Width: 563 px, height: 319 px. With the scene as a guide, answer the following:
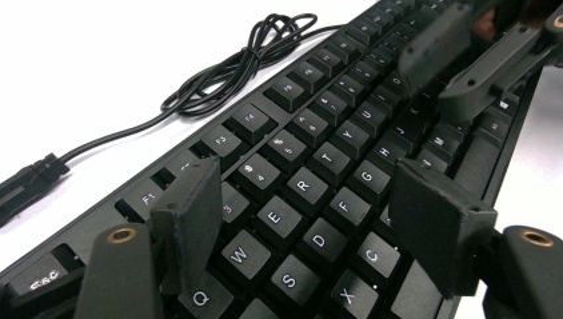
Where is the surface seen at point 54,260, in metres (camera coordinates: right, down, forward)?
(-0.073, 0.033, 0.092)

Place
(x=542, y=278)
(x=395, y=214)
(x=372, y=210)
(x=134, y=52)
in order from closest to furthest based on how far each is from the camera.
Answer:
1. (x=542, y=278)
2. (x=395, y=214)
3. (x=372, y=210)
4. (x=134, y=52)

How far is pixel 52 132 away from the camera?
0.143 metres

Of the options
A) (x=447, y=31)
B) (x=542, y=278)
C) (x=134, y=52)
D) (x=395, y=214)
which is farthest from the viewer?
(x=134, y=52)

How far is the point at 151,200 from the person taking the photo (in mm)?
108

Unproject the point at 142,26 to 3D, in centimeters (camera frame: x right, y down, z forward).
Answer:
(-9.7, -9.2, 19.9)

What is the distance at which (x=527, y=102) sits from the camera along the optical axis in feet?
0.617

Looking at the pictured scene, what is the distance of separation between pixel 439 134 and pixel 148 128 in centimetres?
15.3

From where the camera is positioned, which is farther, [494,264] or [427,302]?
[427,302]

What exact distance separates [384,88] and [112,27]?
0.182 m

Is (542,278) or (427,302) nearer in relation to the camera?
(542,278)

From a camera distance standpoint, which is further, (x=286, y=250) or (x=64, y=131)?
(x=64, y=131)

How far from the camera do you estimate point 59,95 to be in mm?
156

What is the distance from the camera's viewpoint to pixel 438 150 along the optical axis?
146mm

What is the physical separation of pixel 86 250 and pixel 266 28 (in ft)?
0.544

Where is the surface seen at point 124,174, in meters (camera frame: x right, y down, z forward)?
(-0.074, 0.007, 0.136)

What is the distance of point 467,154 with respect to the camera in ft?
0.486

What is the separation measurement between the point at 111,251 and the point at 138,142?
0.103m

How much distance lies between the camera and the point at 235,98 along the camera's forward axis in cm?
17.1

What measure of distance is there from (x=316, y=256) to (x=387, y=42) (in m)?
0.153

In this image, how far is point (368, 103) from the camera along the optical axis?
0.156 metres

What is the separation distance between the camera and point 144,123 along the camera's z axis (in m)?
0.142

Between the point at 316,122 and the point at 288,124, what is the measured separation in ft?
0.045
